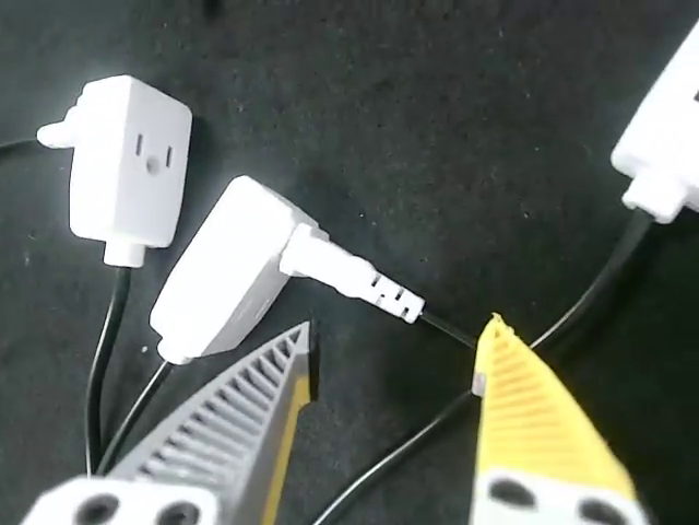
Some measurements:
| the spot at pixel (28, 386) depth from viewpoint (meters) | 0.176 |
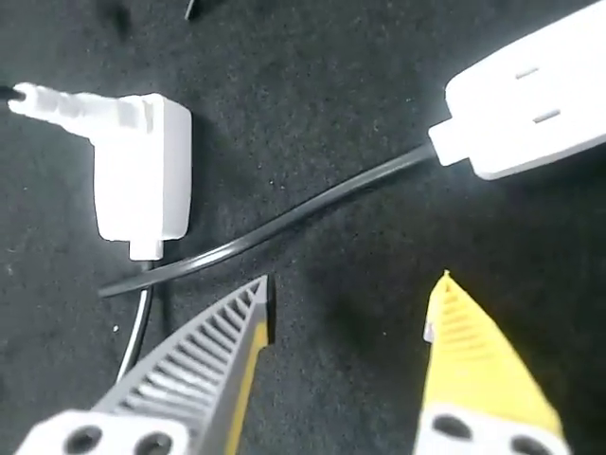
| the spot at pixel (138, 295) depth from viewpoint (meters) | 0.163 |
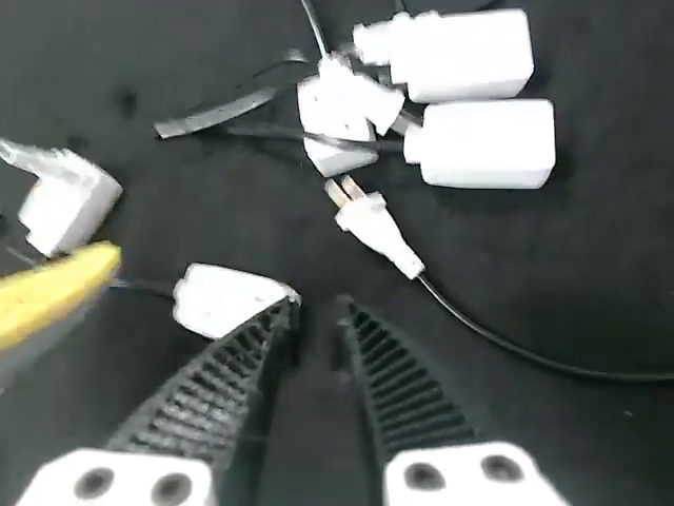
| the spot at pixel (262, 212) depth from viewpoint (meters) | 0.242 |
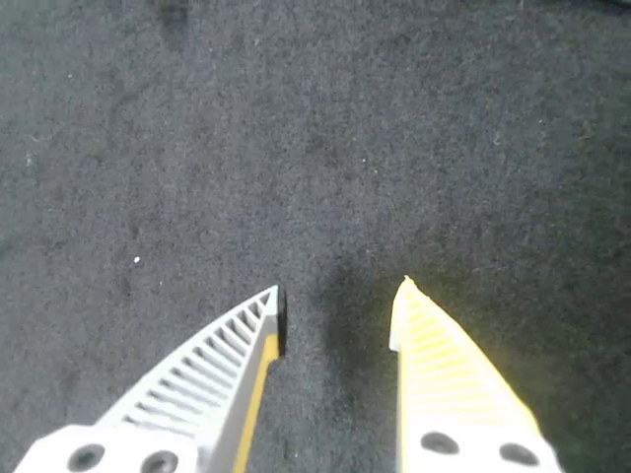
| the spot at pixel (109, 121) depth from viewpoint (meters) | 0.164 |
